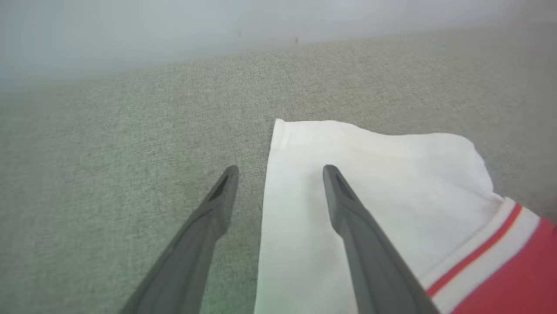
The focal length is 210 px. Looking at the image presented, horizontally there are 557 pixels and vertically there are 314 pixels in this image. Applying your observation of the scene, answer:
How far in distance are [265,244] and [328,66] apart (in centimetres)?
15.3

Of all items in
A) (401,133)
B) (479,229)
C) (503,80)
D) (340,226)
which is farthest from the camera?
(503,80)

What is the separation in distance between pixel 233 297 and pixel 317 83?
153 mm

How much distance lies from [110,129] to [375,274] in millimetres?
163

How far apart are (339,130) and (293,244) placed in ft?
0.27

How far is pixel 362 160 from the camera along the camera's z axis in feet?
0.45

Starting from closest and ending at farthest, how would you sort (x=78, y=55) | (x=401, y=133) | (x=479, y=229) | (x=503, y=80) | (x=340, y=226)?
(x=340, y=226) < (x=479, y=229) < (x=401, y=133) < (x=503, y=80) < (x=78, y=55)

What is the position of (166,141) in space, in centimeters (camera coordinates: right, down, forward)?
(-6.9, -1.6, 13.0)

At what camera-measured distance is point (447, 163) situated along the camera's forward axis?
138 millimetres

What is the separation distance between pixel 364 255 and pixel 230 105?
0.12 metres

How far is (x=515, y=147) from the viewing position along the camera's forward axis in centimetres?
15.2

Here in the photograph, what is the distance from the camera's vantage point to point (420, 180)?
0.13m

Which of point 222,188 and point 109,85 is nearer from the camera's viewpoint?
point 222,188

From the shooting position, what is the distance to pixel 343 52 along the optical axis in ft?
0.64

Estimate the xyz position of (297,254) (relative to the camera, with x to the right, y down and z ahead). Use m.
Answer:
(0.010, 0.044, 0.109)

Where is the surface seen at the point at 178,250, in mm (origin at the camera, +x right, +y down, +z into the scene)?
(-31, 26, 65)

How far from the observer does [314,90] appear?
6.42 inches

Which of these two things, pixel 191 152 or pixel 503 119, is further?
pixel 503 119

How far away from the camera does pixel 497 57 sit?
0.22m

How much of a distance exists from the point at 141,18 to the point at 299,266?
32.3cm

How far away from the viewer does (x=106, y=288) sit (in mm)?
91

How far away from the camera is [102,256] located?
9.7 cm
